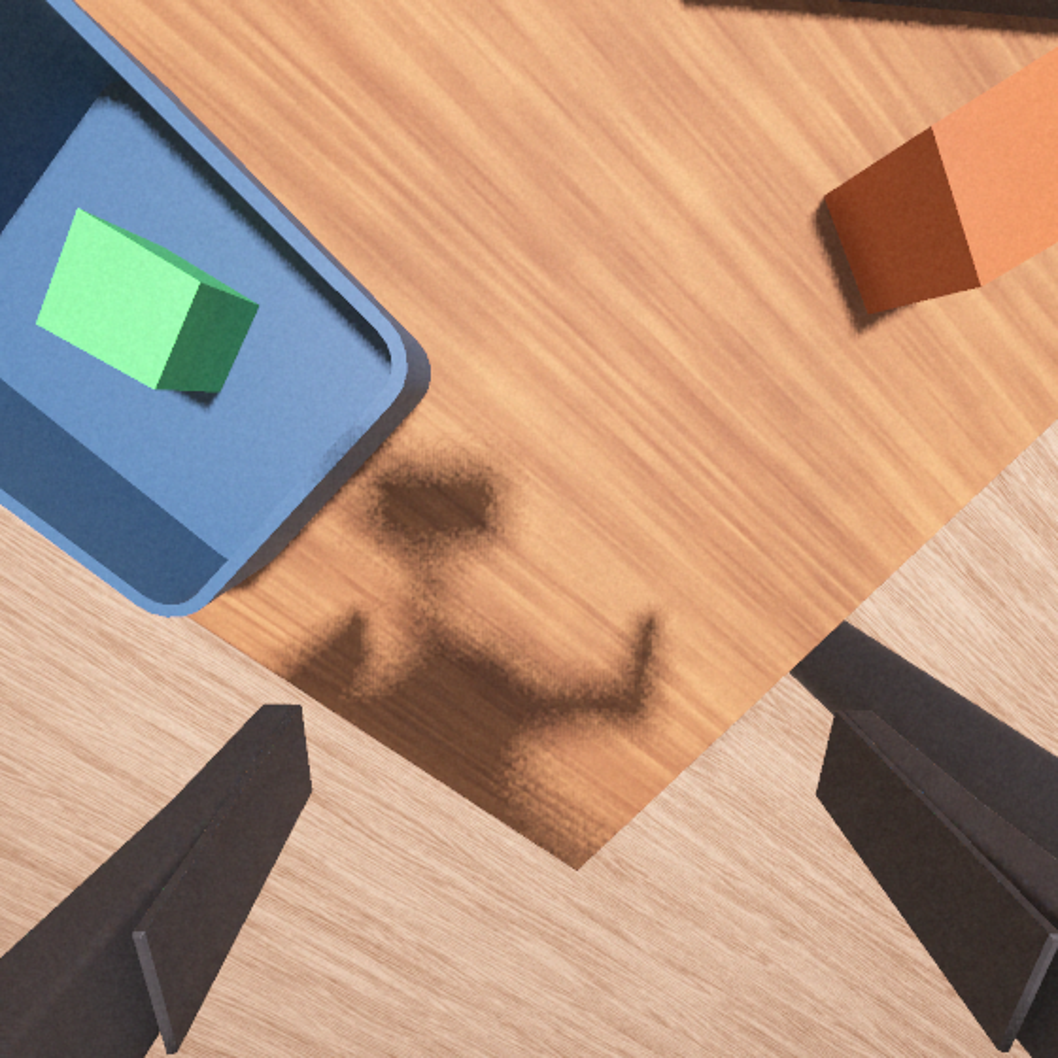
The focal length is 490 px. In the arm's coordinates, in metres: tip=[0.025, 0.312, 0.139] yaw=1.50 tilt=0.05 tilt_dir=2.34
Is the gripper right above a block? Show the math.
Block: pixel (956, 197)
Going straight down, the gripper lands at: (538, 581)
Offset right in the image ≈ 0.095 m
Offset up in the image ≈ 0.113 m
Image right, in the arm's axes = (cos(yaw), sin(yaw)) = (cos(1.50), sin(1.50)) = (0.071, 0.997)
Image up, in the arm's axes = (-sin(yaw), cos(yaw)) = (-0.997, 0.071)
Move = offset right · image right + offset up · image up = 0.095 · (0.071, 0.997) + 0.113 · (-0.997, 0.071) = (-0.106, 0.103) m
Goal = tip + move = (0.025, 0.312) + (-0.106, 0.103) = (-0.081, 0.415) m
Length of the move = √((-0.106)² + 0.103²) = 0.148 m
Lined up (within 0.02 m)? 0.148 ≥ 0.02, so no
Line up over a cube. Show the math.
Cube: pixel (144, 308)
Going straight down, the gripper lands at: (538, 581)
Offset right in the image ≈ -0.102 m
Offset up in the image ≈ 0.084 m
Image right, in the arm's axes = (cos(yaw), sin(yaw)) = (cos(1.50), sin(1.50)) = (0.071, 0.997)
Image up, in the arm's axes = (-sin(yaw), cos(yaw)) = (-0.997, 0.071)
Move = offset right · image right + offset up · image up = -0.102 · (0.071, 0.997) + 0.084 · (-0.997, 0.071) = (-0.091, -0.096) m
Goal = tip + move = (0.025, 0.312) + (-0.091, -0.096) = (-0.066, 0.216) m
Length of the move = √((-0.091)² + (-0.096)²) = 0.132 m
Already lined up (within 0.02 m)? 0.132 ≥ 0.02, so no
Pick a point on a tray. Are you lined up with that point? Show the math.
Tray: pixel (119, 437)
Going straight down, the gripper lands at: (538, 581)
Offset right in the image ≈ -0.137 m
Offset up in the image ≈ 0.049 m
Image right, in the arm's axes = (cos(yaw), sin(yaw)) = (cos(1.50), sin(1.50)) = (0.071, 0.997)
Image up, in the arm's axes = (-sin(yaw), cos(yaw)) = (-0.997, 0.071)
Move = offset right · image right + offset up · image up = -0.137 · (0.071, 0.997) + 0.049 · (-0.997, 0.071) = (-0.059, -0.133) m
Goal = tip + move = (0.025, 0.312) + (-0.059, -0.133) = (-0.034, 0.179) m
Length of the move = √((-0.059)² + (-0.133)²) = 0.145 m
Lined up (within 0.02 m)? 0.145 ≥ 0.02, so no
